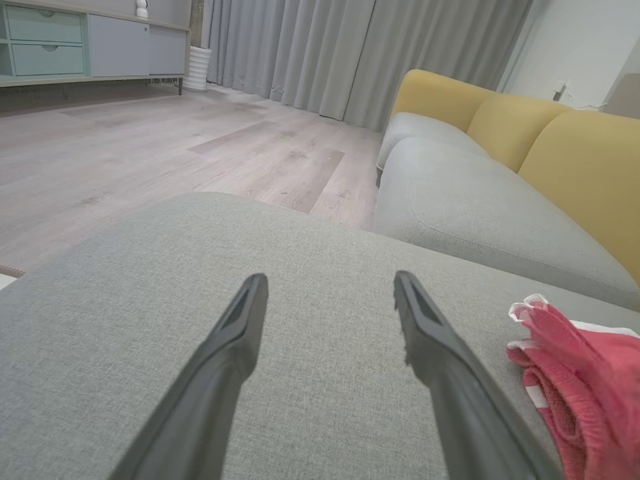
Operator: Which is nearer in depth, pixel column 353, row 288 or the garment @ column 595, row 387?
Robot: the garment @ column 595, row 387
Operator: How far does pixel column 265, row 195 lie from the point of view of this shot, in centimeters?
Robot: about 144 centimeters
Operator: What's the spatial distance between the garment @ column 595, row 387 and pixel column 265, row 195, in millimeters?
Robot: about 1340 millimeters
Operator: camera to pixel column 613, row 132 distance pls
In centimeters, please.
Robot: about 102 centimeters
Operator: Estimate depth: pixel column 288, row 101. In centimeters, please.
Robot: about 381 centimeters
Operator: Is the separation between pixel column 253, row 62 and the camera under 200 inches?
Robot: yes
